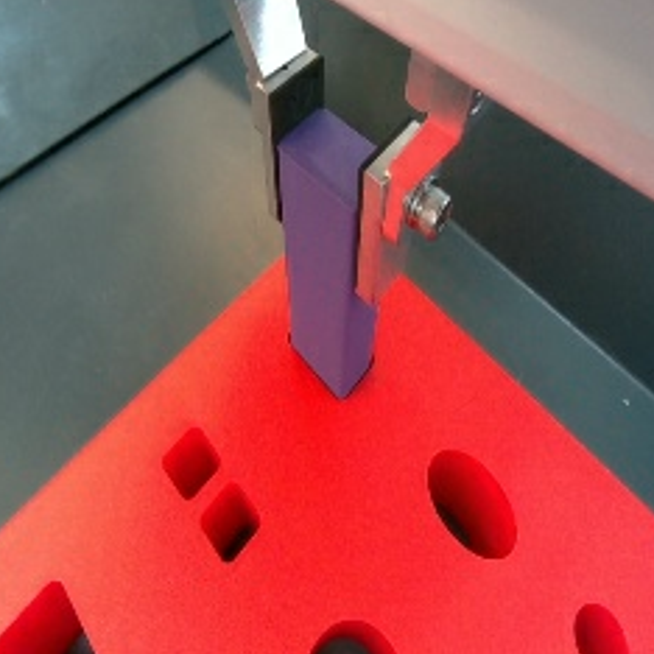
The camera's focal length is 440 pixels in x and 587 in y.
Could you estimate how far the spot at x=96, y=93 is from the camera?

32.5 cm.

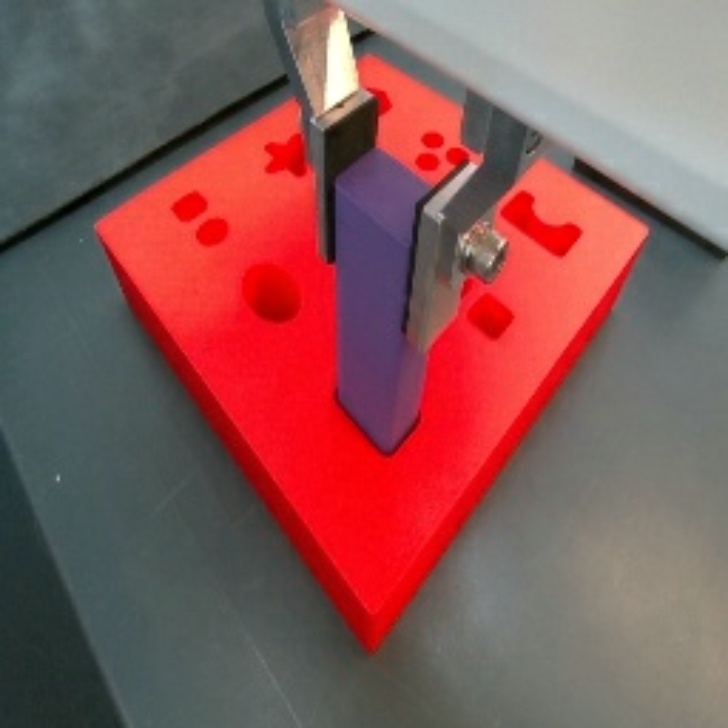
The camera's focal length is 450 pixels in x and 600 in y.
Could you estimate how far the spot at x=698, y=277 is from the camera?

30.3 cm.

